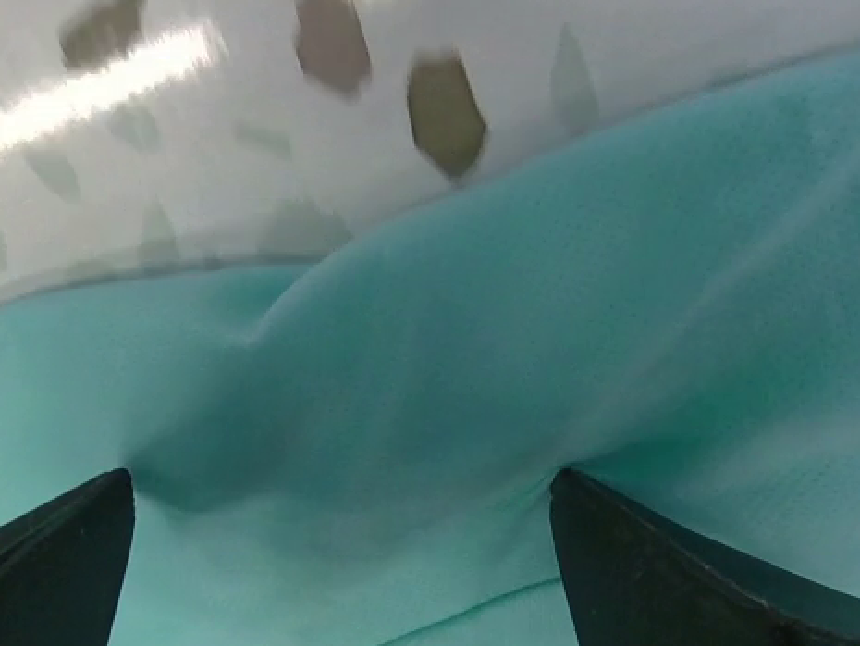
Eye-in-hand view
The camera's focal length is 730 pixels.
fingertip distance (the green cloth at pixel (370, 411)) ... 2 centimetres
